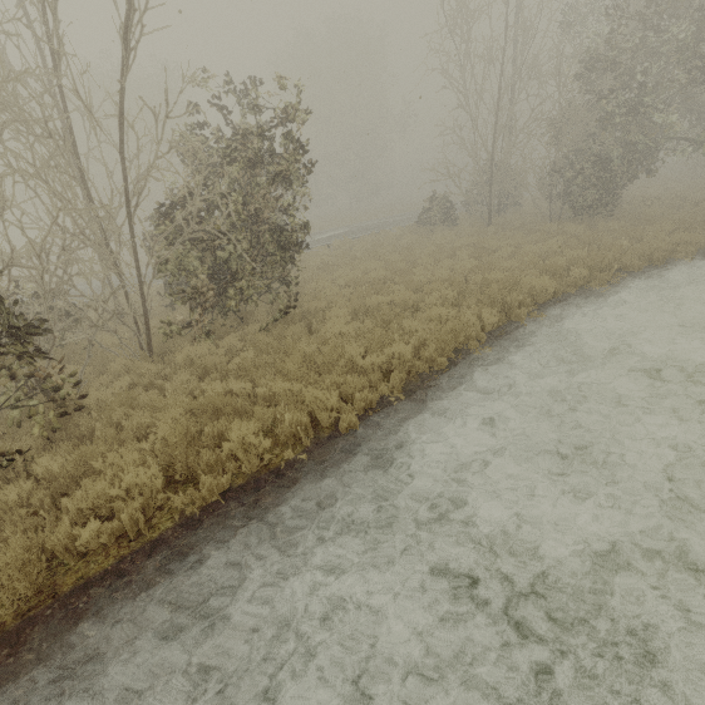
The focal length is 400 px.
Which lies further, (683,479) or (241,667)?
(683,479)

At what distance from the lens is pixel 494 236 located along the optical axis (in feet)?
54.8

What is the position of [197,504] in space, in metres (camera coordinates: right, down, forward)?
(-1.90, 1.86, 4.83)

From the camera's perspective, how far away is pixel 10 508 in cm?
494

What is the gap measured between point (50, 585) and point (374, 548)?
3359 mm

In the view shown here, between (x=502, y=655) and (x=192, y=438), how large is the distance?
4.34 metres

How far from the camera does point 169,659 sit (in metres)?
3.35

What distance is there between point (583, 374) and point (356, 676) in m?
5.89

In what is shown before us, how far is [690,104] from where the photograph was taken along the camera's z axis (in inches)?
708

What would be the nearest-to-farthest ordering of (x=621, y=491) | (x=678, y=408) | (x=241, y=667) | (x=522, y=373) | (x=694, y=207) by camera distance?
(x=241, y=667), (x=621, y=491), (x=678, y=408), (x=522, y=373), (x=694, y=207)

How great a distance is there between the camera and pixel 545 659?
10.6 ft

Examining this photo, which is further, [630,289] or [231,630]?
[630,289]

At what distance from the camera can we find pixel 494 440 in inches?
221

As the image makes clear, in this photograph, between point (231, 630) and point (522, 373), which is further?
point (522, 373)

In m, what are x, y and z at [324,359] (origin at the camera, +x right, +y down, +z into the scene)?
(-0.53, 0.13, 7.31)

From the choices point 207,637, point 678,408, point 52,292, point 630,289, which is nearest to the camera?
point 207,637

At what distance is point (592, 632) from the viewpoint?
11.1ft

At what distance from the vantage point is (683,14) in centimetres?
1690

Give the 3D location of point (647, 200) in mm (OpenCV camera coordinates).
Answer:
(13426, -6939, 18754)

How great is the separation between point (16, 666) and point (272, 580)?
2225mm

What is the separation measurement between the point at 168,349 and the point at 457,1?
19.7m

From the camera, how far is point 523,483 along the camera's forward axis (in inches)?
192
